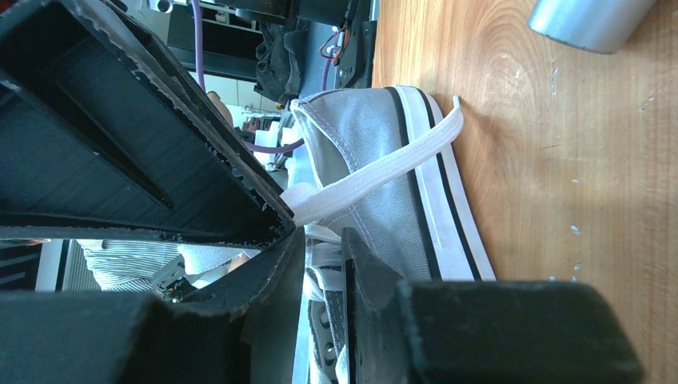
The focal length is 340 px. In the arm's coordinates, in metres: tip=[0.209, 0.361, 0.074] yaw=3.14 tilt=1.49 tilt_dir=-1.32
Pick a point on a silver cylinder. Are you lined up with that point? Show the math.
Silver cylinder: pixel (589, 24)
Going straight down, the gripper lands at: (447, 243)
Gap right in the image ≈ 0.101 m
Gap up in the image ≈ 0.027 m
Image right, in the arm's axes = (cos(yaw), sin(yaw)) = (cos(3.14), sin(3.14)) = (-1.000, 0.002)
Image up, in the arm's axes = (-sin(yaw), cos(yaw)) = (-0.002, -1.000)
Move = gap right × image right + gap up × image up = 0.101 × (-1.000, 0.002) + 0.027 × (-0.002, -1.000) = (-0.101, -0.027) m
New position = tip + move = (0.209, 0.361) + (-0.101, -0.027) = (0.108, 0.334) m
Distance to move = √((-0.101)² + (-0.027)²) = 0.105 m
Lined up (within 0.02 m)? 0.105 ≥ 0.02, so no
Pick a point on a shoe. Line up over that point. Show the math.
Shoe: pixel (380, 166)
Going straight down, the gripper lands at: (447, 243)
Gap right in the image ≈ 0.032 m, ignoring height (the point only appears left of the landing spot because of the viewpoint)
Gap up in the image ≈ 0.018 m
Image right, in the arm's axes = (cos(yaw), sin(yaw)) = (cos(3.14), sin(3.14)) = (-1.000, 0.002)
Image up, in the arm's axes = (-sin(yaw), cos(yaw)) = (-0.002, -1.000)
Move = gap right × image right + gap up × image up = 0.032 × (-1.000, 0.002) + 0.018 × (-0.002, -1.000) = (-0.032, -0.018) m
New position = tip + move = (0.209, 0.361) + (-0.032, -0.018) = (0.177, 0.343) m
Distance to move = √((-0.032)² + (-0.018)²) = 0.037 m
Lined up to begin with (within 0.02 m)? 0.037 ≥ 0.02, so no
